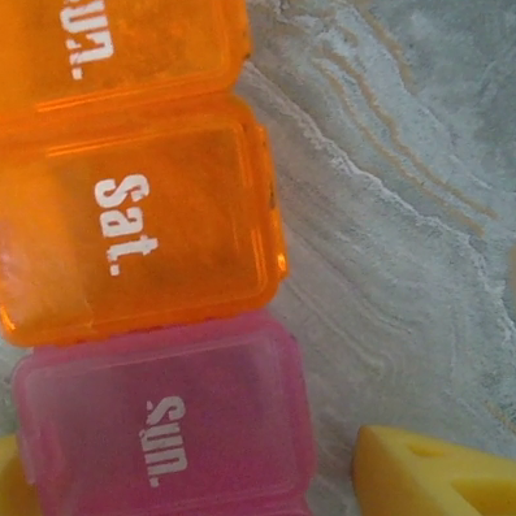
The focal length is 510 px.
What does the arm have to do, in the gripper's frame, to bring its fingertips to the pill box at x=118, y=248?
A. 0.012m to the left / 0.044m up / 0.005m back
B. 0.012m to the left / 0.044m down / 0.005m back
A. 0.012m to the left / 0.044m up / 0.005m back
